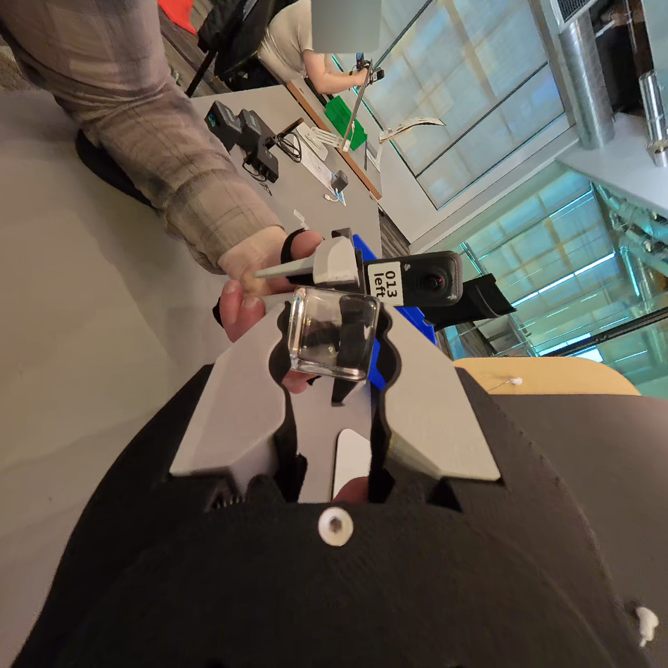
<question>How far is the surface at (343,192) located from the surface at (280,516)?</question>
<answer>Around 1389 millimeters, point to point.</answer>
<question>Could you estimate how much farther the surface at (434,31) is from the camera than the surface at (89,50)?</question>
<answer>Estimated 3337 millimeters.</answer>
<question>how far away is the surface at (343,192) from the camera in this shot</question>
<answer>The depth is 1265 millimeters.</answer>
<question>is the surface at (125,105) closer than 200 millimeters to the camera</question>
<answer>nope</answer>
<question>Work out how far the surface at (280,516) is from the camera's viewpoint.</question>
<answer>Looks like 51 millimeters.</answer>
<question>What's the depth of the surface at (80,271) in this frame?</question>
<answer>I'd estimate 249 millimeters.</answer>
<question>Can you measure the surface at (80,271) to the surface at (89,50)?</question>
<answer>~182 millimeters</answer>
